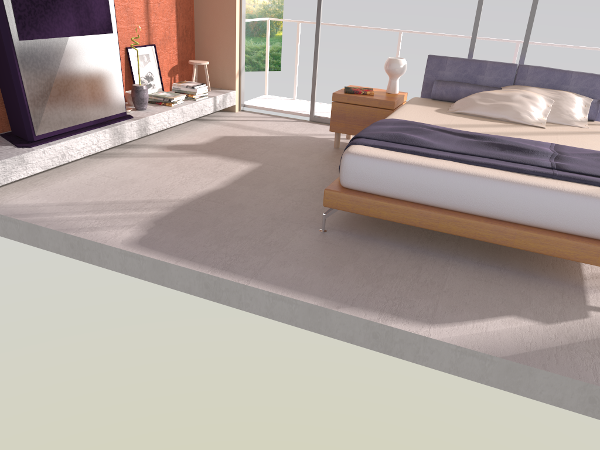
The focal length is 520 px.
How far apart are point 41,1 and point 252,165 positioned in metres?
2.04

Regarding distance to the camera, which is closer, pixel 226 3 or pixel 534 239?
pixel 534 239

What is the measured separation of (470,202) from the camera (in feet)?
10.2

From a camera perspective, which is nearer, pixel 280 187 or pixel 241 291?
pixel 241 291

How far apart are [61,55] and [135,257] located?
2.00 m

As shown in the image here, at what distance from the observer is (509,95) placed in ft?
14.6

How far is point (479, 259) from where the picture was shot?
3301 mm

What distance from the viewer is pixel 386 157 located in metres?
3.26

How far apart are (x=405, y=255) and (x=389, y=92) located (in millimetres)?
2493

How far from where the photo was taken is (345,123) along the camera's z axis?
5.17 m

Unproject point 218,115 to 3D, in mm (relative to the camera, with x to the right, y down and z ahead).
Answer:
(-1001, -1346, 6365)

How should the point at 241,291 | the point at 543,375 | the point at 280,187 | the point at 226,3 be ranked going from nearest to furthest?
the point at 543,375 → the point at 241,291 → the point at 280,187 → the point at 226,3

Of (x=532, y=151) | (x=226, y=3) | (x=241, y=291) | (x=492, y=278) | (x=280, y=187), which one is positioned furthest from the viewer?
(x=226, y=3)

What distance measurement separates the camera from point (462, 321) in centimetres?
266

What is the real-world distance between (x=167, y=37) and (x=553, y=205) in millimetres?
4650

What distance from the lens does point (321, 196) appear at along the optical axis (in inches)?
162

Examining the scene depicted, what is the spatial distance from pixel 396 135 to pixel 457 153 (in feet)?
1.43

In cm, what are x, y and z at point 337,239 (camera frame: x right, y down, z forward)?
(25, 10, 344)

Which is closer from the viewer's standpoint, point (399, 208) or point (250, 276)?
point (250, 276)

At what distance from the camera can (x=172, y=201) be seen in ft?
12.6

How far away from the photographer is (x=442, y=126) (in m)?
4.00

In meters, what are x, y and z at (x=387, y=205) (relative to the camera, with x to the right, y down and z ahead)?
(0.55, -0.12, 3.28)

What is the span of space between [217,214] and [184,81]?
284cm
